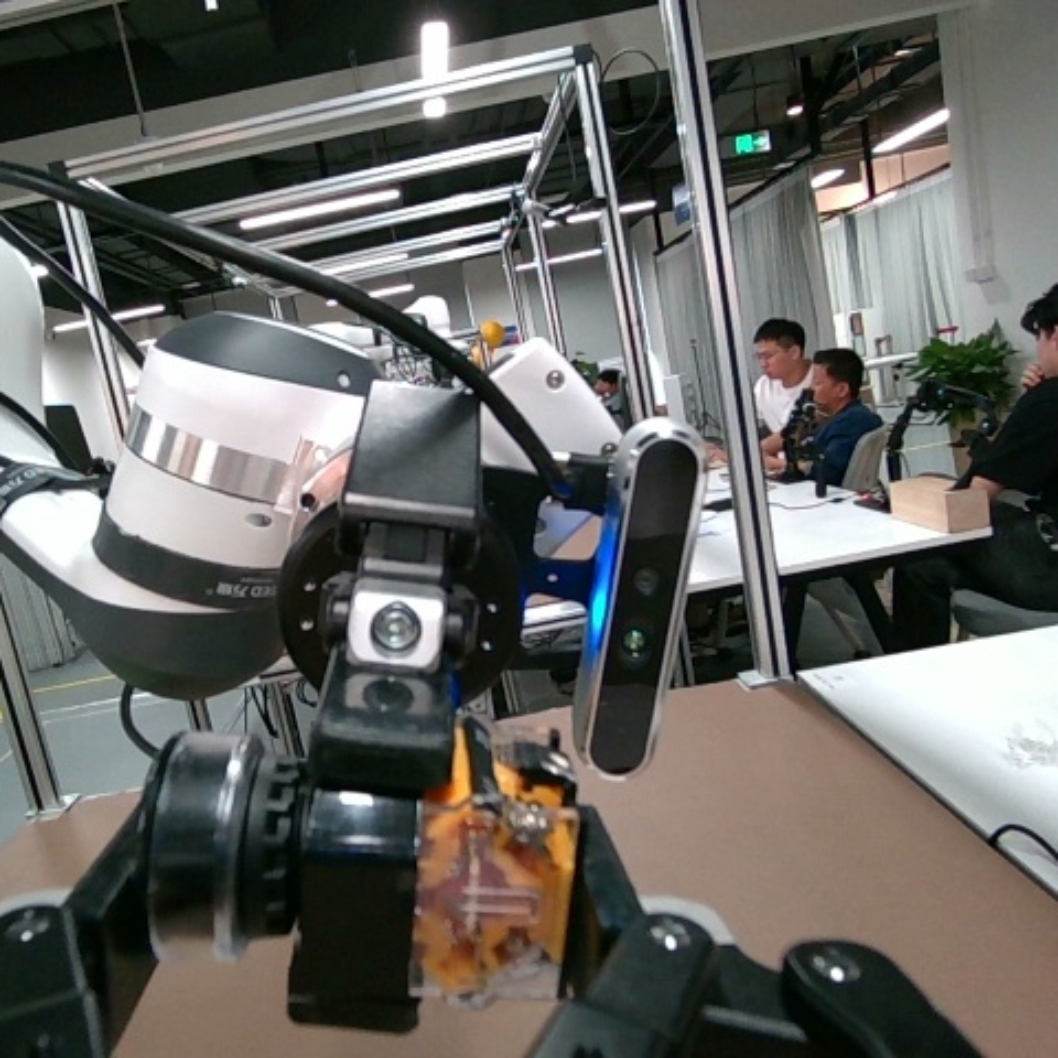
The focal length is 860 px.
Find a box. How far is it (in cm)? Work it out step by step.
Location: (922, 501)
Endpoints: (891, 504), (988, 504)
Apparent size = 988 − 891 = 97 px
Actual size ≈ 24.3 cm
Depth = focal length × actual size ÷ apparent size = 860 × 24.3 ÷ 97 = 215.4 cm
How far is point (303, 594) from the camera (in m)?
0.208
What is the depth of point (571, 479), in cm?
23.2
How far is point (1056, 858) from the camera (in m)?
0.781
